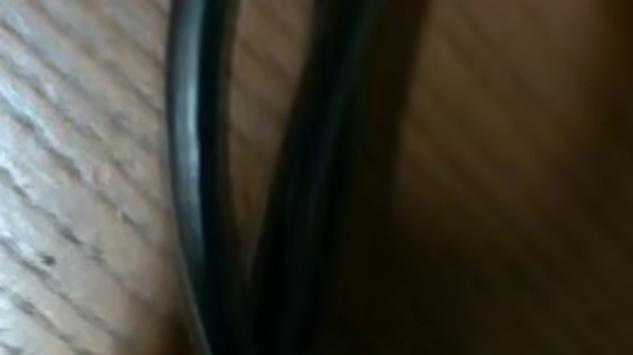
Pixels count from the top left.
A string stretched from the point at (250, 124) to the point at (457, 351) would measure 37 millimetres.
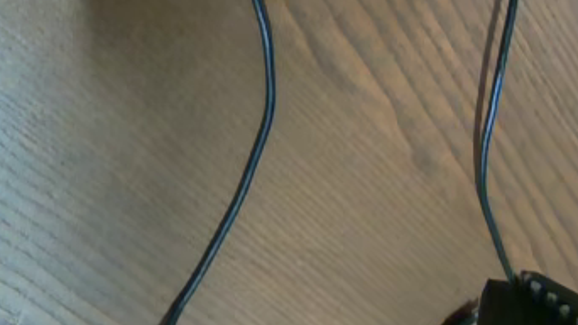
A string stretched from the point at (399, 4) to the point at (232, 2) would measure 92 millimetres.
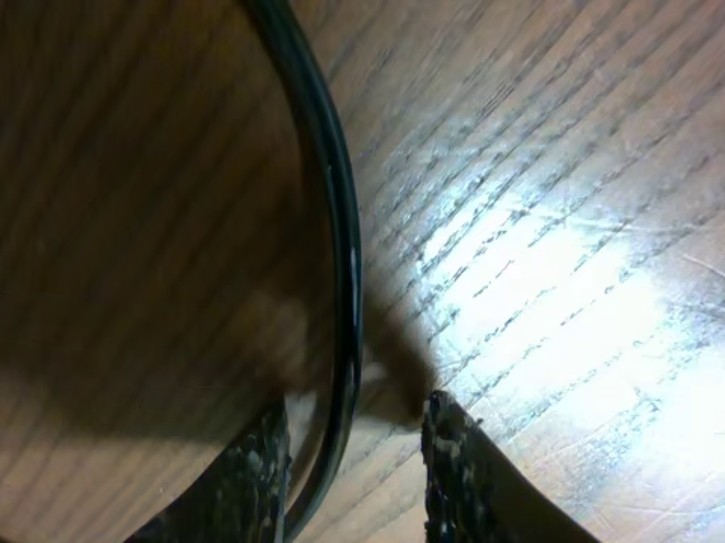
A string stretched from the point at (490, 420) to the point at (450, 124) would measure 61 millimetres.
